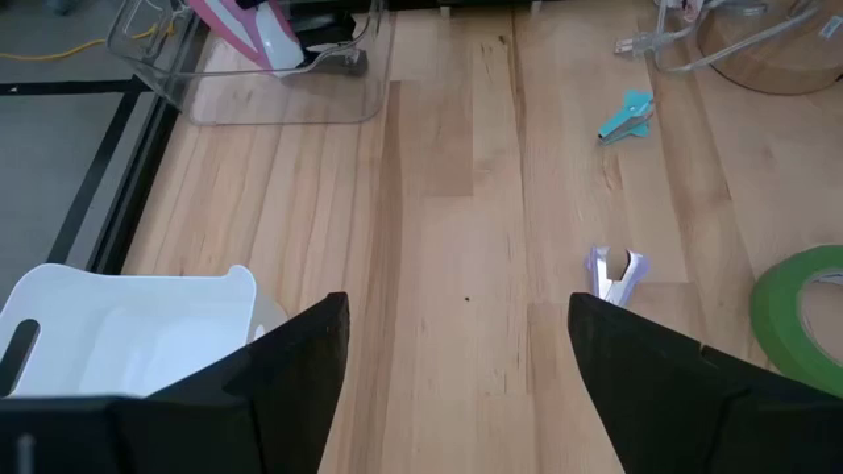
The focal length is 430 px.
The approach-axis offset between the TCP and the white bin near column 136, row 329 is 23.3 centimeters.
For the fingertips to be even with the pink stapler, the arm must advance 33.9 centimeters.
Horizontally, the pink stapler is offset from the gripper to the left.
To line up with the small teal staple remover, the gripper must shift right.
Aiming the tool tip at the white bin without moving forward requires 27.1 centimeters left and 14.9 centimeters down.
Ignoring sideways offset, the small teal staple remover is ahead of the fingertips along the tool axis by 31.4 centimeters.
